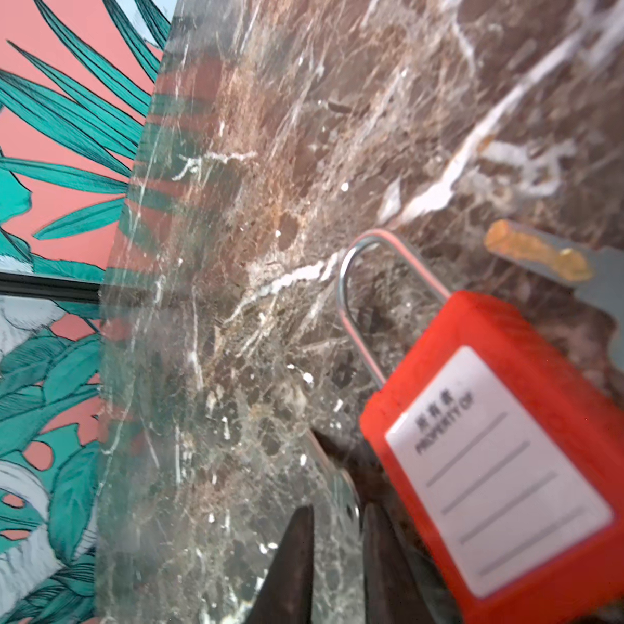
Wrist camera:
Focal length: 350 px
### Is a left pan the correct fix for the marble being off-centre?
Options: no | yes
no

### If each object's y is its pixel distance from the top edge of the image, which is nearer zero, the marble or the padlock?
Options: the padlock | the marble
the marble

